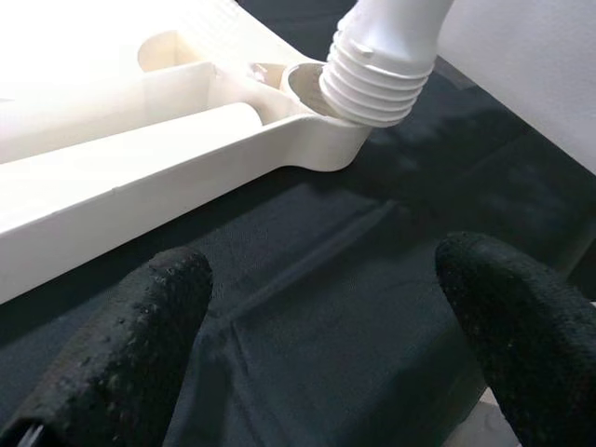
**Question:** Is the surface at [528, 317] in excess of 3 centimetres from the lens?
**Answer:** yes

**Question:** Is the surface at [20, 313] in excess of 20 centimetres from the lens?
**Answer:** no

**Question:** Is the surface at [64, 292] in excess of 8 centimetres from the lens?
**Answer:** yes

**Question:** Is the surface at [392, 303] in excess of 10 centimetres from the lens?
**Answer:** yes

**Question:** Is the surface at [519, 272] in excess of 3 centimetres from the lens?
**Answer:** yes

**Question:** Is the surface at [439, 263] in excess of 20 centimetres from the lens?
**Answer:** no

